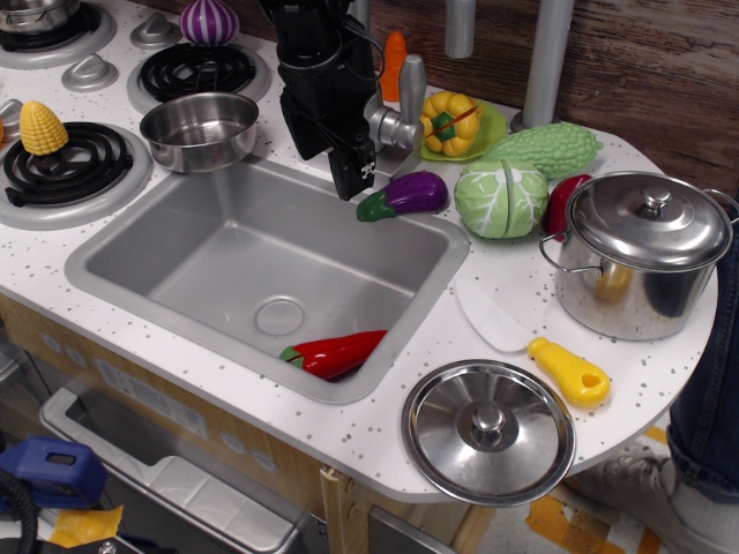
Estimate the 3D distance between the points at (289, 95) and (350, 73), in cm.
6.5
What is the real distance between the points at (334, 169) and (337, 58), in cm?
7.6
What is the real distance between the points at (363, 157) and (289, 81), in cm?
7.9
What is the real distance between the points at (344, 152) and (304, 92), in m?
0.045
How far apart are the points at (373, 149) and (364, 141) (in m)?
0.024
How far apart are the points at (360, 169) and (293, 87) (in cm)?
7.5
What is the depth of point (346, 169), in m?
0.455
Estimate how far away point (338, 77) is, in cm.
43.1
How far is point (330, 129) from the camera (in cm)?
44.2
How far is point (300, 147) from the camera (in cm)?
51.4
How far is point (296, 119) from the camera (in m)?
0.492
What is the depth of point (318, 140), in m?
0.520
